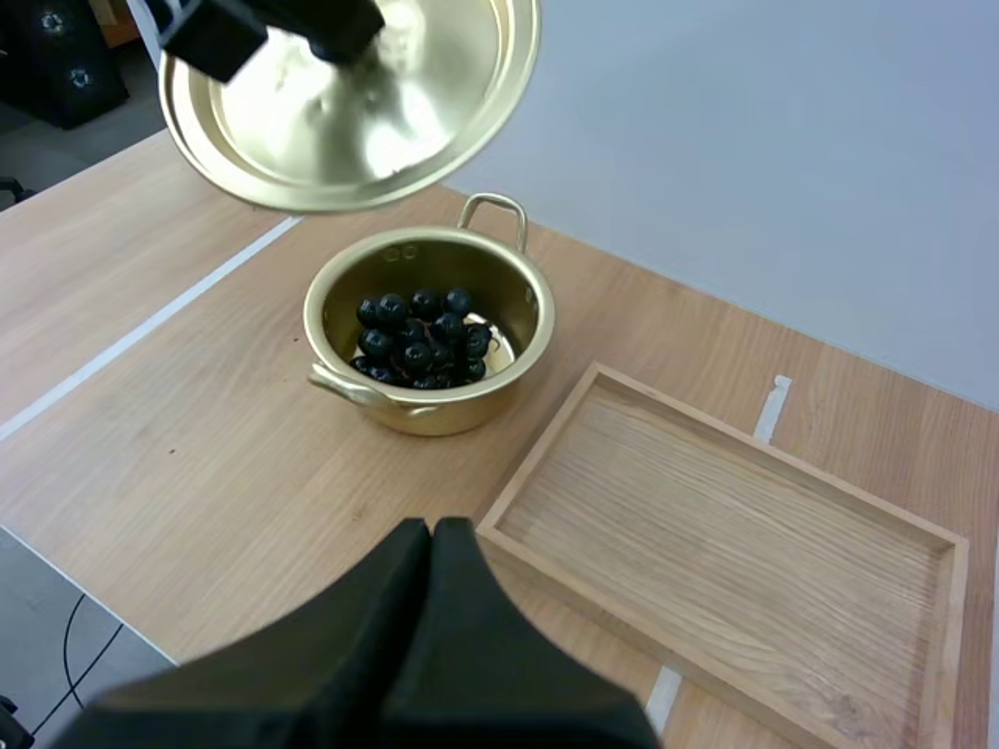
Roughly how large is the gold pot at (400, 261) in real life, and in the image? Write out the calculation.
Physical span ≈ 15.6 cm
Opposite edges: (391, 232), (471, 429)
Apparent span = √((471 - 391)² + (429 - 232)²) = 213 px
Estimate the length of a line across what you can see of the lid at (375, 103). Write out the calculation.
Physical span ≈ 14.7 cm
Opposite edges: (184, 152), (532, 64)
Apparent span = √((532 - 184)² + (152 - 64)²) = 359 px
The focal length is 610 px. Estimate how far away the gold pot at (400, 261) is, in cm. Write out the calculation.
Distance = focal length × physical span / apparent span = 610 × 15.6 / 213 = 44.7 cm
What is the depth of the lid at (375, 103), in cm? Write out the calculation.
Distance = focal length × physical span / apparent span = 610 × 14.7 / 359 = 25.0 cm
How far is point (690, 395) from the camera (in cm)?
45.6
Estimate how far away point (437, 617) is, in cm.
7.5
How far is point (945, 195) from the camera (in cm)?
38.1
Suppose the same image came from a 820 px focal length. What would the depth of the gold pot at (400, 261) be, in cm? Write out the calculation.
Distance = focal length × physical span / apparent span = 820 × 15.6 / 213 = 60.1 cm
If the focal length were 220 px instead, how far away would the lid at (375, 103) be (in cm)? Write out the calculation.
Distance = focal length × physical span / apparent span = 220 × 14.7 / 359 = 9.0 cm
